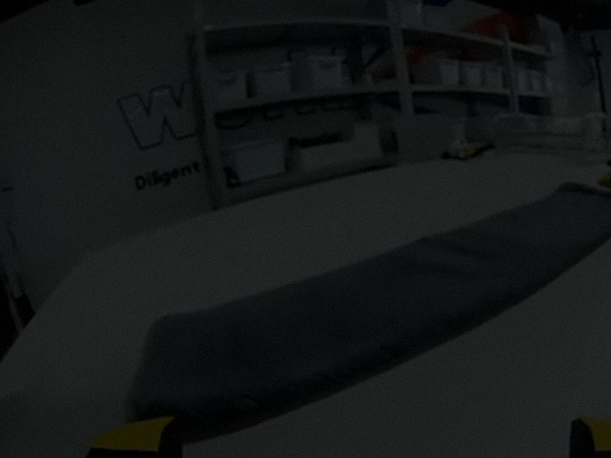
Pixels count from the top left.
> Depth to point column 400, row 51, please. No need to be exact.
2.5 meters
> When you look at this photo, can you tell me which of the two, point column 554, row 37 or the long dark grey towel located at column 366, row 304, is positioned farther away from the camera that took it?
point column 554, row 37
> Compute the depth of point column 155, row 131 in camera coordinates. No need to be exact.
2.5 meters
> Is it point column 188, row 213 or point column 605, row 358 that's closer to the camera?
point column 605, row 358
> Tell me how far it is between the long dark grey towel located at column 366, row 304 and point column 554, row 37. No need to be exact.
5.6 meters
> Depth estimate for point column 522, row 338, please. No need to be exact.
0.2 meters
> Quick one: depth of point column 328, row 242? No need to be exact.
0.5 meters
